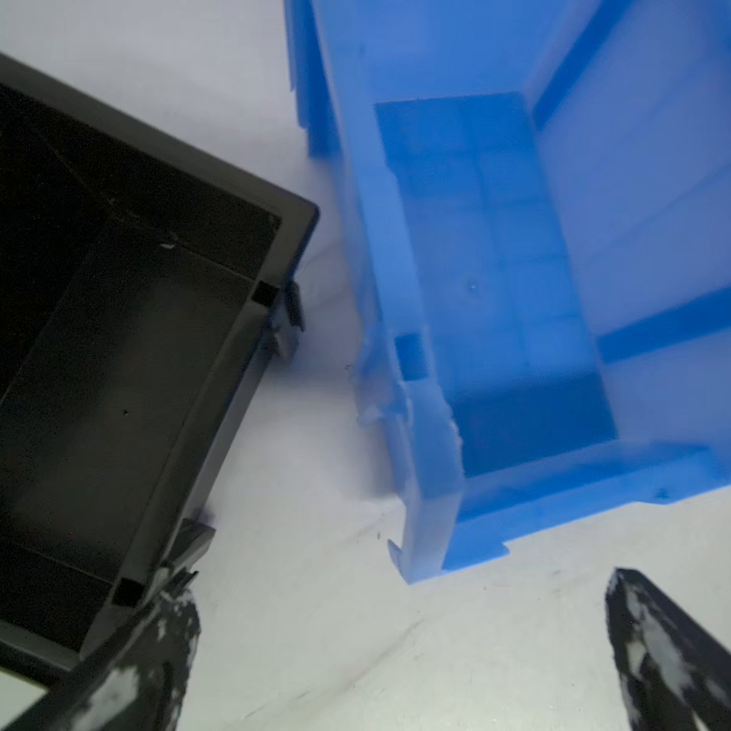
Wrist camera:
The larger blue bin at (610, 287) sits 194 millimetres from the gripper's fingertips.
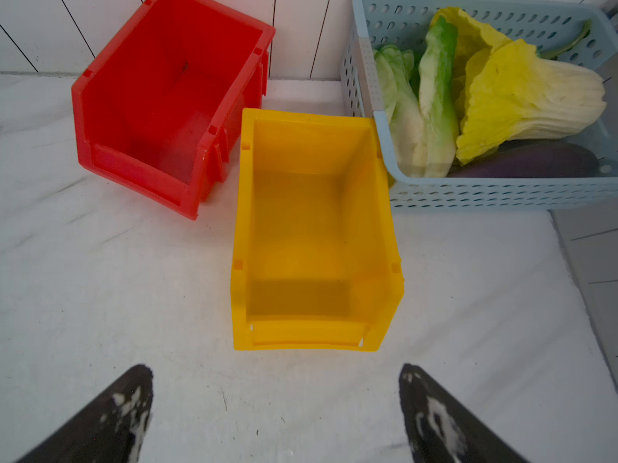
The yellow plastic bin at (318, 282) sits 165 millimetres from the gripper's fingertips.
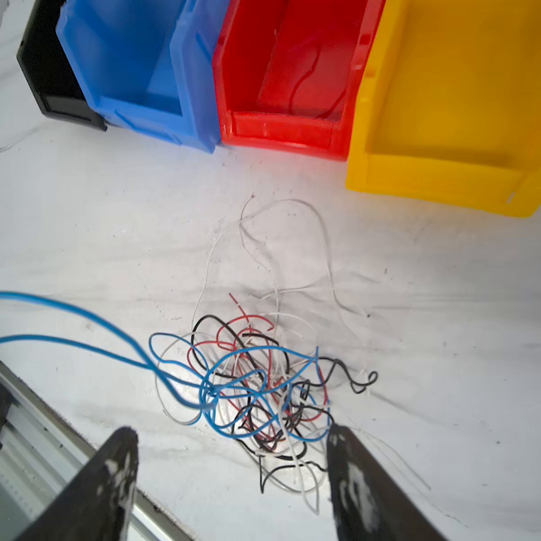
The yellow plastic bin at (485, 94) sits 306 millimetres from the gripper's fingertips.
